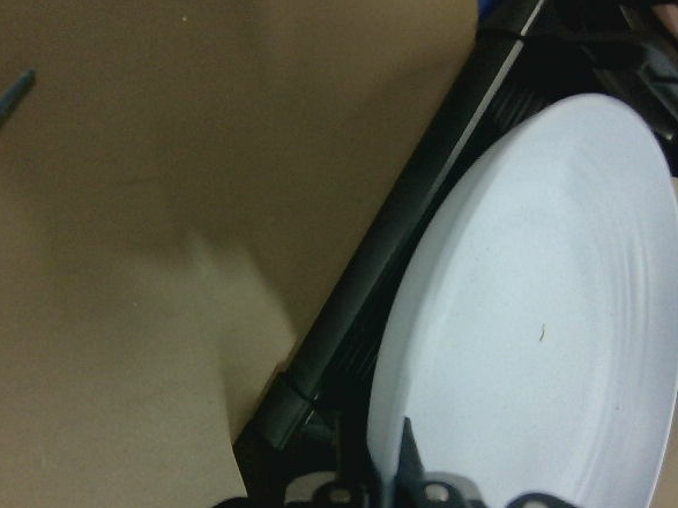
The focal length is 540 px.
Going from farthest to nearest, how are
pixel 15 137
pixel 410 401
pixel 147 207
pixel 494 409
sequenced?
pixel 494 409, pixel 147 207, pixel 15 137, pixel 410 401

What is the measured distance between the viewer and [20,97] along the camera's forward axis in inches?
6.36

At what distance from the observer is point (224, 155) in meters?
0.19

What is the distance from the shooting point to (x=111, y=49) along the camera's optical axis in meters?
0.17

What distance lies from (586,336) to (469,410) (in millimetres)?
74

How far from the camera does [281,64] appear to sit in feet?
0.61

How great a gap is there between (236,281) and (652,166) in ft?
0.54

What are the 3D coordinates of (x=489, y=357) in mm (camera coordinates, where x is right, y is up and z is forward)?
(56, -39, 202)

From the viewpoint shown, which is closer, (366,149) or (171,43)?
(171,43)

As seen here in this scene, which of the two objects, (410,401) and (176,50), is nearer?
(410,401)

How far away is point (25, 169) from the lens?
169 mm

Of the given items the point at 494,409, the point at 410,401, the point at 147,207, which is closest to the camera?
the point at 410,401

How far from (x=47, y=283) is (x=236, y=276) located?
0.211ft

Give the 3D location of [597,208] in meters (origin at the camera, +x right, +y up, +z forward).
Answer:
(0.103, 0.018, 0.215)

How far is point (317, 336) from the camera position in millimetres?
222

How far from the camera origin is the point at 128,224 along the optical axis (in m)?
0.19

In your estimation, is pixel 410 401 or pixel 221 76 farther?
pixel 221 76

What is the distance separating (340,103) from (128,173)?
0.258 feet

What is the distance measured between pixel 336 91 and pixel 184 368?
0.400 feet

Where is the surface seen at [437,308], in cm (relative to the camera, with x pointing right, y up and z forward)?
(2.6, -1.5, 14.5)

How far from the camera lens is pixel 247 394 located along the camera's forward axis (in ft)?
0.75

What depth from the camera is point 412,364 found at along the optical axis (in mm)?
138

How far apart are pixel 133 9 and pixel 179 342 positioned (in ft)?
0.39
